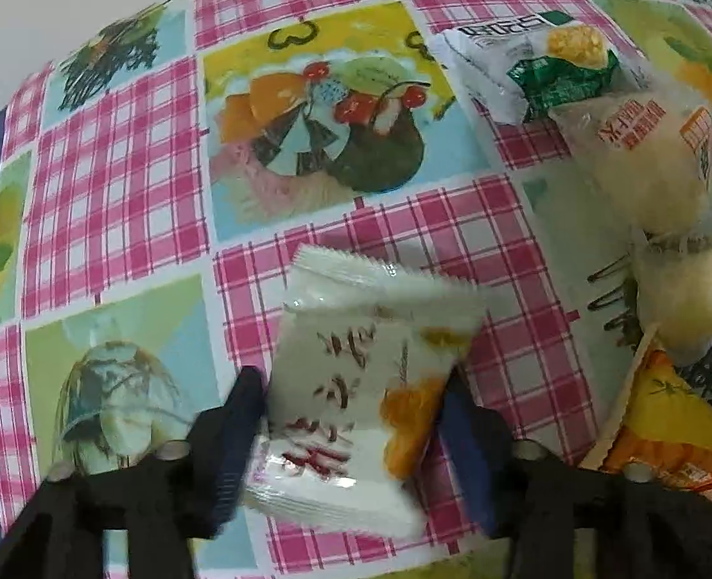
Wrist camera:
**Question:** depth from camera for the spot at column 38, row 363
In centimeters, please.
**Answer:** 14.7

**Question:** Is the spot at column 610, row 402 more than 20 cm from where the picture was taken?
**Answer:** No

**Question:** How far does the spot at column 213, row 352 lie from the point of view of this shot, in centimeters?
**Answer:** 14.0

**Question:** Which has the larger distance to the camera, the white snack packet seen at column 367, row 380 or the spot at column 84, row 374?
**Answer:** spot at column 84, row 374

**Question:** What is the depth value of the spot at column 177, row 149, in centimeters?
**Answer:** 16.5

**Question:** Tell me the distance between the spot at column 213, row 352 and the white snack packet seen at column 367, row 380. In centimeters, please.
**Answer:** 6.7

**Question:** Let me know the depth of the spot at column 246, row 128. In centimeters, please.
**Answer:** 16.4

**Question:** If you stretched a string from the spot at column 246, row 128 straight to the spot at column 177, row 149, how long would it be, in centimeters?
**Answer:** 3.6

